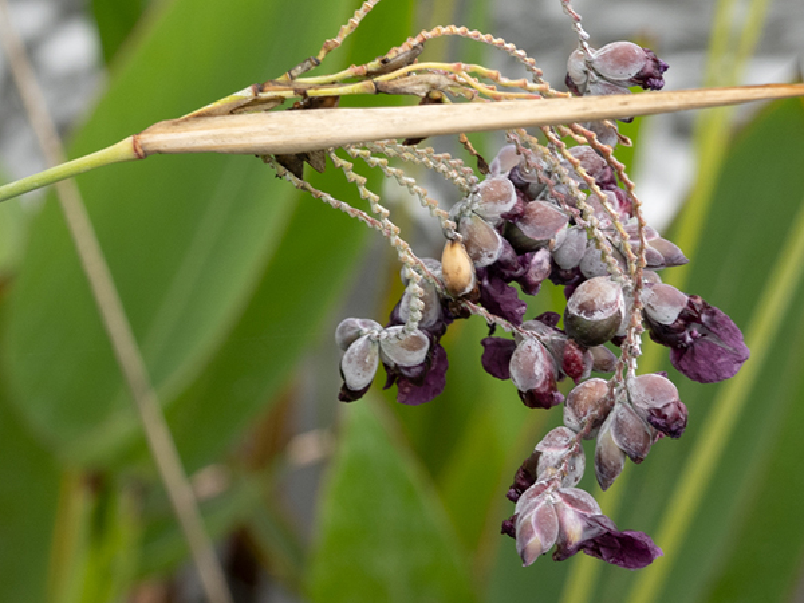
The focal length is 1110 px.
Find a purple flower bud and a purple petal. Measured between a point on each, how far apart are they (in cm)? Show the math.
Purple flower bud: at (702, 342), depth: about 16.6 cm
Purple petal: at (623, 548), depth: about 15.6 cm
Difference in the image plane: about 3.2 cm
Depth difference = 16.6 - 15.6 = 1.0 cm
Total distance = sqrt(difference in the image plane^2 + depth difference^2) = sqrt(3.2^2 + 1.0^2) = 3.4 cm
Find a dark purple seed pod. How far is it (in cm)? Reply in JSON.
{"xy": [607, 456], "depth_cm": 15.8}
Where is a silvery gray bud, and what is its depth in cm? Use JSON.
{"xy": [536, 523], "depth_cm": 15.1}
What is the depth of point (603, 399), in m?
0.162
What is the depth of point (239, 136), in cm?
14.4
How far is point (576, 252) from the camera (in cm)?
16.7
